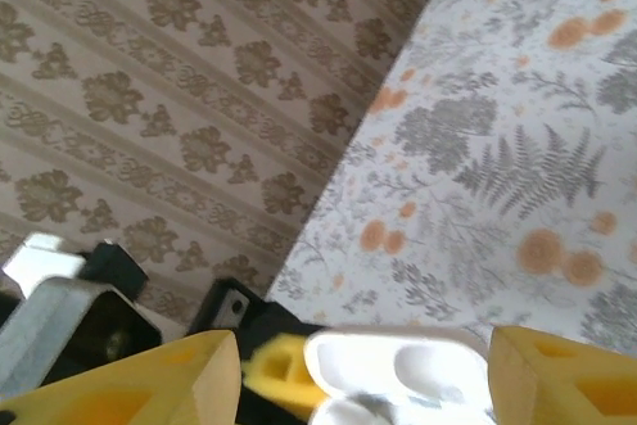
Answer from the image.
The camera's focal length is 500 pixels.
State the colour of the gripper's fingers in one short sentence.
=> The gripper's fingers are yellow.
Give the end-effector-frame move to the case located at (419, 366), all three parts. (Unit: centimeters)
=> Right 1.6 cm, then down 4.0 cm, then forward 3.3 cm.
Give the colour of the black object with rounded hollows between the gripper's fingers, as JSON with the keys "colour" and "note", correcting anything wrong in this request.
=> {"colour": "white", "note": "The object with rounded hollows is white, not black."}
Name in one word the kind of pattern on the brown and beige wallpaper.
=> Floral
